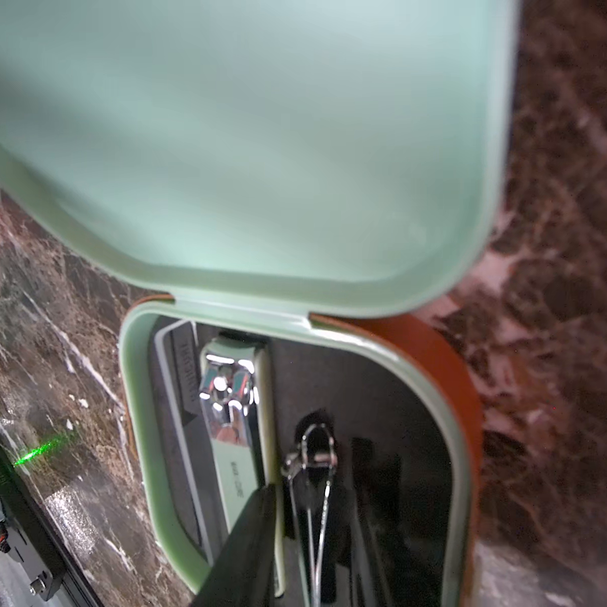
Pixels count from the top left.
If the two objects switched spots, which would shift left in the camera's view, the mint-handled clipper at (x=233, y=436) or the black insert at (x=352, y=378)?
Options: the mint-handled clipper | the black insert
the black insert
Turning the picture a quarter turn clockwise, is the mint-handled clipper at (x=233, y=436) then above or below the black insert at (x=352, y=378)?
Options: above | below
above
